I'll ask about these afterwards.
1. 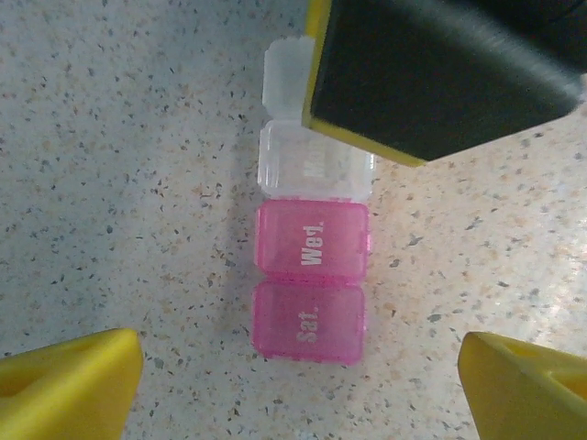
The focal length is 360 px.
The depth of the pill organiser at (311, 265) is 12.5 cm.
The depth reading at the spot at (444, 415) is 14.1 cm.
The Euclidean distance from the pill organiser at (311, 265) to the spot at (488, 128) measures 6.9 cm.
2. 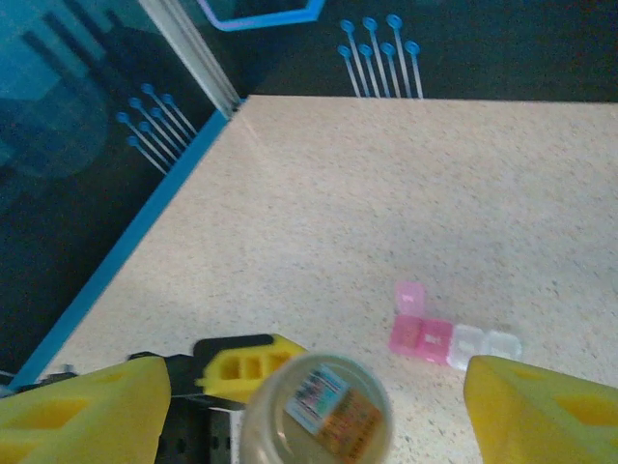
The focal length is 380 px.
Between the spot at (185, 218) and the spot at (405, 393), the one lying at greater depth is the spot at (185, 218).
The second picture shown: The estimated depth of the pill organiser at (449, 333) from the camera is 36.0 cm.
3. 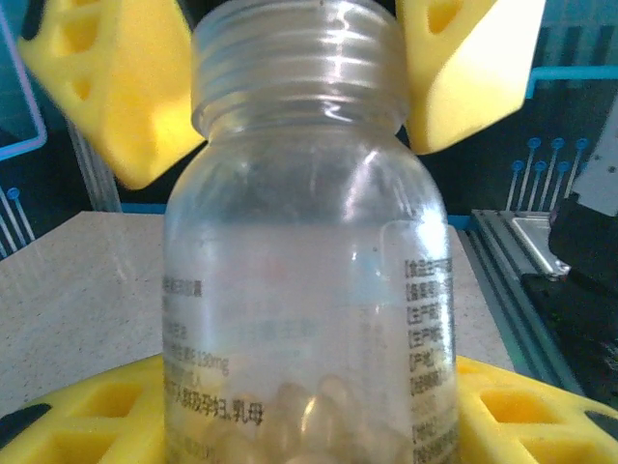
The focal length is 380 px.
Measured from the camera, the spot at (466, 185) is 66.1 cm away.
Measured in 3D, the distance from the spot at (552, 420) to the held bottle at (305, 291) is 4.9 cm.
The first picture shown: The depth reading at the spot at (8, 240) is 16.4 cm.
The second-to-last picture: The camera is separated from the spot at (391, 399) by 36.9 cm.
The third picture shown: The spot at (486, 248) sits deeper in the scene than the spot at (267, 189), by 53.5 cm.
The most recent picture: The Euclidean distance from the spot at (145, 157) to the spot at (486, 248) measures 59.4 cm.
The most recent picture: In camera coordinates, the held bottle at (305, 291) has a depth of 4.9 cm.
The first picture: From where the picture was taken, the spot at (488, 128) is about 8.1 cm away.
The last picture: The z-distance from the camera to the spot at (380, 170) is 5.4 cm.
